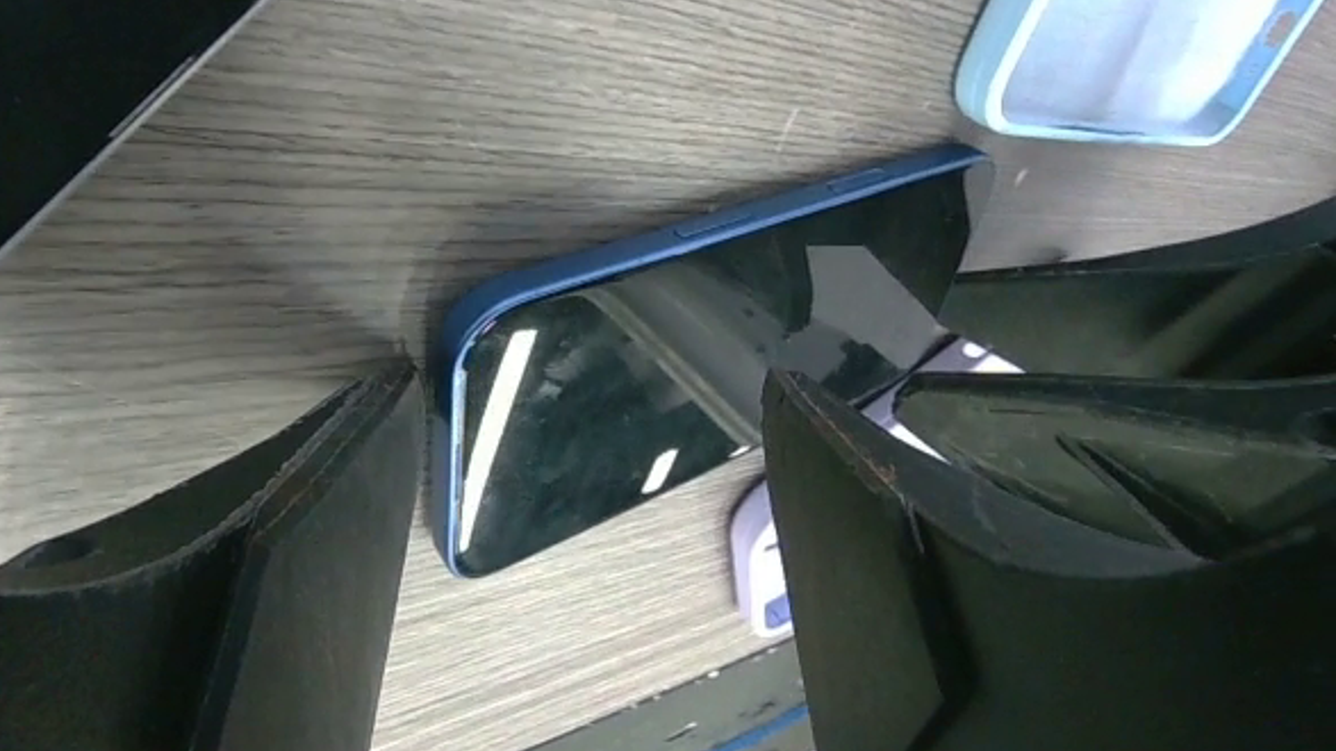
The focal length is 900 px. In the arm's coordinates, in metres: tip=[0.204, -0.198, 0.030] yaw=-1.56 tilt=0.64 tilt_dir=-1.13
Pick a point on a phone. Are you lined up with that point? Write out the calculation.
Phone: at (599, 372)
Where the gripper would land if lowered straight down: (552, 346)
Offset right in the picture ≈ 0.010 m
Offset up in the picture ≈ -0.011 m
Picture right, in the arm's axes = (cos(yaw), sin(yaw)) = (cos(-1.56), sin(-1.56)) = (0.011, -1.000)
Picture up, in the arm's axes = (-sin(yaw), cos(yaw)) = (1.000, 0.011)
Move = offset right × picture right + offset up × picture up = 0.010 × (0.011, -1.000) + (-0.011) × (1.000, 0.011) = (-0.011, -0.010) m
New position = tip + move = (0.204, -0.198) + (-0.011, -0.010) = (0.193, -0.208) m
Distance to move = √((-0.011)² + (-0.010)²) = 0.015 m
Lined up (within 0.02 m)? 0.015 < 0.02, so yes
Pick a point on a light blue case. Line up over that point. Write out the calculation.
Light blue case: at (1141, 19)
Where the gripper would land if lowered straight down: (552, 346)
Offset right in the picture ≈ 0.182 m
Offset up in the picture ≈ 0.023 m
Picture right, in the arm's axes = (cos(yaw), sin(yaw)) = (cos(-1.56), sin(-1.56)) = (0.011, -1.000)
Picture up, in the arm's axes = (-sin(yaw), cos(yaw)) = (1.000, 0.011)
Move = offset right × picture right + offset up × picture up = 0.182 × (0.011, -1.000) + 0.023 × (1.000, 0.011) = (0.025, -0.182) m
New position = tip + move = (0.204, -0.198) + (0.025, -0.182) = (0.229, -0.380) m
Distance to move = √(0.025² + (-0.182)²) = 0.184 m
Lined up before moving (within 0.02 m)? 0.184 ≥ 0.02, so no
